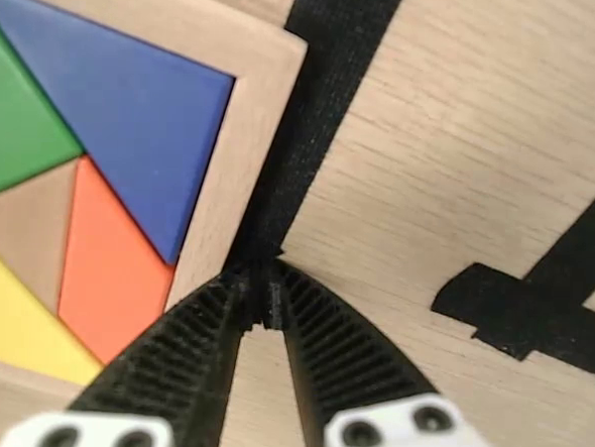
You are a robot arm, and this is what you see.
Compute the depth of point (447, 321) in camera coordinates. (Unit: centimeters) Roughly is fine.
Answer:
About 13 centimeters from the camera.
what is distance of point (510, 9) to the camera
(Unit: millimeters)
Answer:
The depth is 85 millimeters.
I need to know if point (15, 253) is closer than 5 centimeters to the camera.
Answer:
no
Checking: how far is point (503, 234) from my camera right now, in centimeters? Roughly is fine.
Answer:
The camera is 11 centimeters from point (503, 234).
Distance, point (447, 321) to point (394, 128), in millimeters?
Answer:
Roughly 59 millimeters in a straight line.
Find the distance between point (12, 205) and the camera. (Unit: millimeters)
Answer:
Its depth is about 102 millimeters.
